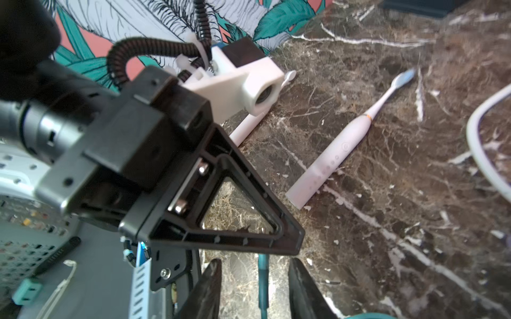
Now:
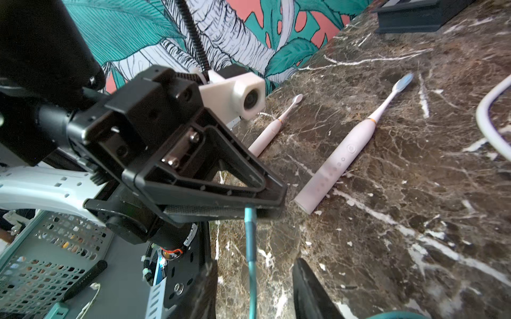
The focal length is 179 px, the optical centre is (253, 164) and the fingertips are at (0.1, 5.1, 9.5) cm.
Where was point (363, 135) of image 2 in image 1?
[358, 133]
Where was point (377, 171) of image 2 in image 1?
[368, 172]
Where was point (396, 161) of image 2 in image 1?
[386, 164]
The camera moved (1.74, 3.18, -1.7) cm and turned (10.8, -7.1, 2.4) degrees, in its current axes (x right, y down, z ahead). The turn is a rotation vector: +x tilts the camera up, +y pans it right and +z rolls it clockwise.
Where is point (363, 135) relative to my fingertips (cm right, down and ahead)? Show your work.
Same point in image 1: (358, 133)
Lens distortion: small
With the camera's turn undone = (358, 133) rotated by (-10.8, 7.1, -2.4) degrees = (387, 161)
Shift in y = 161 - 135 = 26 px
Pixels from centre = 161 - 164 = -3 px
Depth = (focal length · move down - pixels from centre · move ahead) / shift = (179 · 3.18 - (-3) · (-1.7)) / 26 = (569.22 - 5.1) / 26 = 564.12 / 26 = 21.7 cm
Right of the camera ≈ 13.4 cm
Down from the camera ≈ -3.3 cm
Offset = (right, down, depth) - fingertips = (13.4, -3.3, 21.7) - (0.1, 5.1, 9.5) = (13.3, -8.4, 12.2) cm
Between the fingers? no
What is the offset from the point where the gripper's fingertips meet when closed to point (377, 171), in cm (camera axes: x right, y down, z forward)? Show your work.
Same point in image 1: (368, 172)
Lens distortion: small
With the camera's turn undone = (368, 172) rotated by (-10.8, 7.1, -2.4) degrees = (407, 203)
Shift in y = 203 - 171 = 32 px
Pixels from centre = 203 - 164 = 39 px
Depth = (focal length · move down - pixels from centre · move ahead) / shift = (179 · 3.18 - 39 · (-1.7)) / 32 = (569.22 - (-66.3)) / 32 = 635.52 / 32 = 19.9 cm
Right of the camera = (x - centre x) · depth / focal length = (377 - 253) · 19.9 / 179 = 13.8 cm
Down from the camera = (y - centre y) · depth / focal length = (171 - 164) · 19.9 / 179 = 0.8 cm
Offset = (right, down, depth) - fingertips = (13.8, 0.8, 19.9) - (0.1, 5.1, 9.5) = (13.7, -4.3, 10.4) cm
Between the fingers? no
